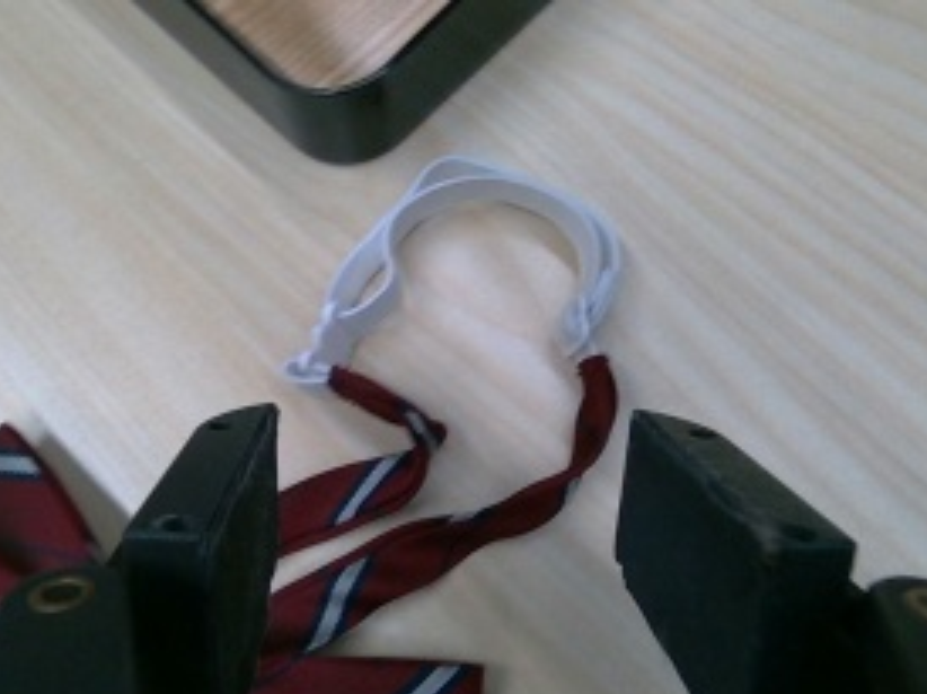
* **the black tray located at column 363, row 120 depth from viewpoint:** 6.5 inches.
